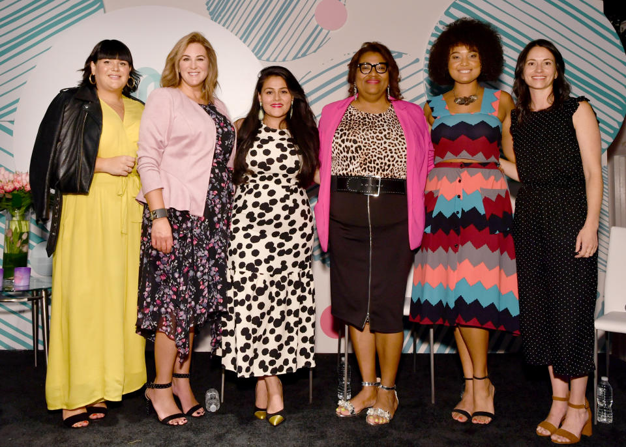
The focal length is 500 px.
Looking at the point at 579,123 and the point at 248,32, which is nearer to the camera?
the point at 579,123

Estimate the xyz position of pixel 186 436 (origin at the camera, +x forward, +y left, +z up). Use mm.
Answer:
(2488, 622, -1050)

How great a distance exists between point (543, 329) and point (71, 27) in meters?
3.80

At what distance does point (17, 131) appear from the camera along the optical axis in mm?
3807

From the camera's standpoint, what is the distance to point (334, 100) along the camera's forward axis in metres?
3.93

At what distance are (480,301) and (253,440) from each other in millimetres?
1344

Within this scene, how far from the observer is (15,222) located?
3361 mm

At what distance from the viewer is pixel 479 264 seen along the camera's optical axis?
263cm

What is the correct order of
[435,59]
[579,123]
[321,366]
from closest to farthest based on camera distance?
[579,123] < [435,59] < [321,366]

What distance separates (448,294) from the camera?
271 centimetres

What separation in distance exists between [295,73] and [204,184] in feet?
5.55

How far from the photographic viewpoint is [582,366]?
97.2 inches

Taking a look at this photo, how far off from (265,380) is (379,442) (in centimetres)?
72

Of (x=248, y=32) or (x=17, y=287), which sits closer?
(x=17, y=287)

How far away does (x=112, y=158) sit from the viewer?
2.60 m

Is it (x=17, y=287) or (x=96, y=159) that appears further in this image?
(x=17, y=287)

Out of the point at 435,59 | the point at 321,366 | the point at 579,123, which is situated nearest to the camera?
the point at 579,123

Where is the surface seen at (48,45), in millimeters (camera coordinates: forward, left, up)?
(3805, 1994, 1340)

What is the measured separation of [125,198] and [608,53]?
11.8ft

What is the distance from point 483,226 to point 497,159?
380mm

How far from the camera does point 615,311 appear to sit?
9.74 ft

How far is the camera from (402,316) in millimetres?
2754

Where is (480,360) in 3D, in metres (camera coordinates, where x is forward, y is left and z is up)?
(2.70, -0.90, -0.73)
